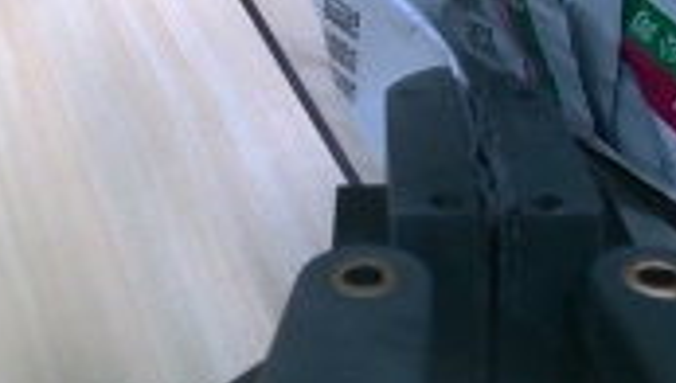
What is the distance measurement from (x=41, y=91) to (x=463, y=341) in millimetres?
219

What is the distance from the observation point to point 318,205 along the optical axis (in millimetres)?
227

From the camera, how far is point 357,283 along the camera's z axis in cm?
7.4

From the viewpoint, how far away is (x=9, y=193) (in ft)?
0.813

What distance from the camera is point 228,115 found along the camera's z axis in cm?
25.1

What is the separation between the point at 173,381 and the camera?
0.207m

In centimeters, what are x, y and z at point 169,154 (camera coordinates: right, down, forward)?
(-4.7, -1.1, 24.6)

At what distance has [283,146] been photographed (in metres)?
0.241

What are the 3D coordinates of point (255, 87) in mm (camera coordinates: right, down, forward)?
(-24, -31, 255)

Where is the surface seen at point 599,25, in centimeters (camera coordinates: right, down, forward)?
(3.8, -2.4, 12.1)

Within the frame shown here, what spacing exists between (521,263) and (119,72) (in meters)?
0.213

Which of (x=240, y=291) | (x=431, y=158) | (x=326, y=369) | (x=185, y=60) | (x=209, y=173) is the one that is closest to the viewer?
(x=326, y=369)

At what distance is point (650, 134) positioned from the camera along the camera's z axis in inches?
4.89

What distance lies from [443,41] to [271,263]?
118 mm

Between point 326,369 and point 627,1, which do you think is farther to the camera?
point 627,1

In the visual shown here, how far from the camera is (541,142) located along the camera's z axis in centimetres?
8.9

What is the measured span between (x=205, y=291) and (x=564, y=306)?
0.149m

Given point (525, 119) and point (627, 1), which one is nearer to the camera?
point (525, 119)

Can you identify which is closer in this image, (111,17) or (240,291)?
(240,291)

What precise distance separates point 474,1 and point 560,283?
0.177ft

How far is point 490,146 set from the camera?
92 millimetres

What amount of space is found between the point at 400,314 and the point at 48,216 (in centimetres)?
19.3

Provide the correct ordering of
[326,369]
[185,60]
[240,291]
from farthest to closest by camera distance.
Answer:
[185,60], [240,291], [326,369]
